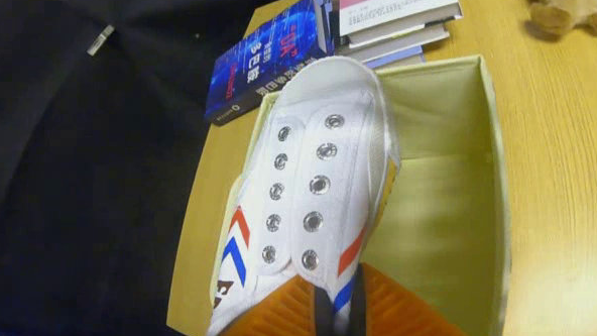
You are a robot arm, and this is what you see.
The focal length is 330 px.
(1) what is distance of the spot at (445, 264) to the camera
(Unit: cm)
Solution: 30
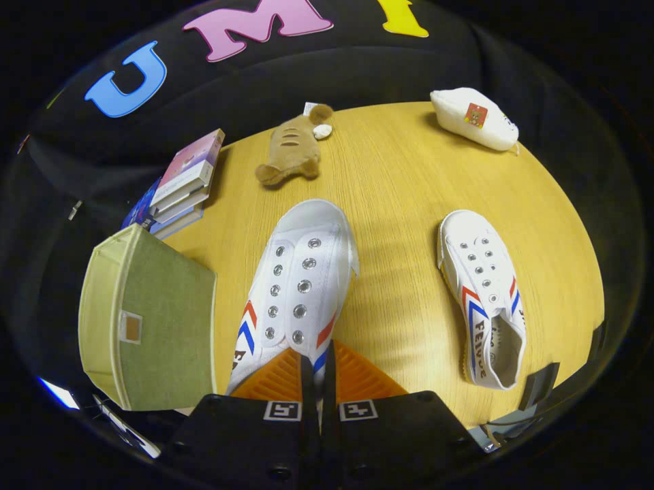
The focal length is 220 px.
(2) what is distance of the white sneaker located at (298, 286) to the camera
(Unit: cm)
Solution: 15
